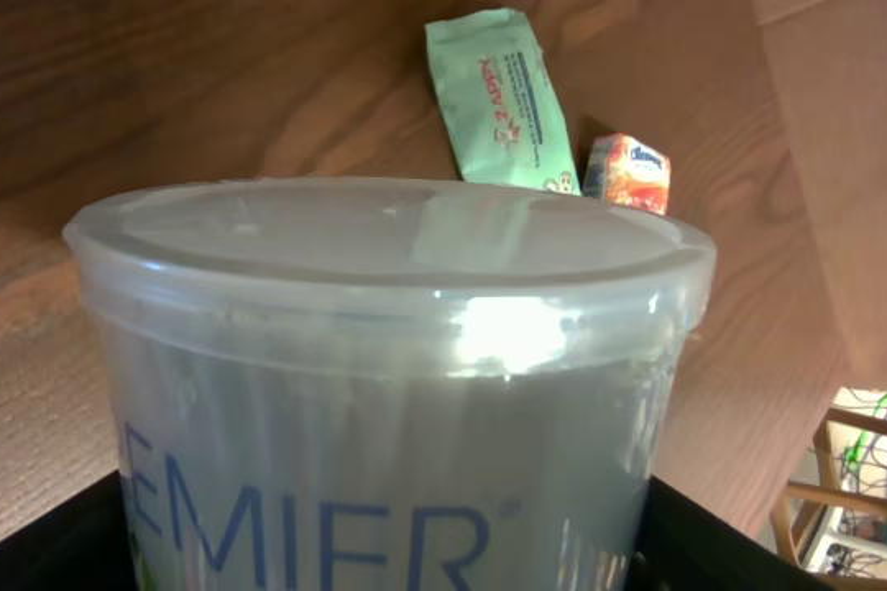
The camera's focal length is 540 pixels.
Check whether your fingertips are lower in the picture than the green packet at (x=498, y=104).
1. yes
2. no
1
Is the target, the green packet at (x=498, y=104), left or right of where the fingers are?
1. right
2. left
1
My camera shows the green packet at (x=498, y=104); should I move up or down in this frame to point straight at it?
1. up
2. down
1
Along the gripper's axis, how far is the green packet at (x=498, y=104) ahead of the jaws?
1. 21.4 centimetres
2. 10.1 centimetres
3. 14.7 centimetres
1
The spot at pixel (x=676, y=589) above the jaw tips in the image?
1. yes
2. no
2
